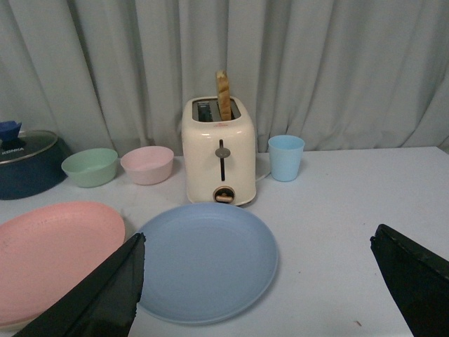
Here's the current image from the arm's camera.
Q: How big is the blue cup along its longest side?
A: 10.6 cm end to end.
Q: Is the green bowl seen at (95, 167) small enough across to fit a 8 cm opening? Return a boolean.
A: False
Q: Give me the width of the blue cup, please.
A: Somewhere near 6.5 cm.
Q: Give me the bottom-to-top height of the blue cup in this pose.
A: It stands 8.4 cm high.
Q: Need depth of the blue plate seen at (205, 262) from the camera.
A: I'd estimate 42.4 cm.
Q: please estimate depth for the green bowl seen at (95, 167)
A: About 68.3 cm from the camera.
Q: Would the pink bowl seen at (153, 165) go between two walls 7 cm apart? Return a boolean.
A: False
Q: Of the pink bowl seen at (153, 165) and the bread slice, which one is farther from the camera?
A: I'd go with the pink bowl.
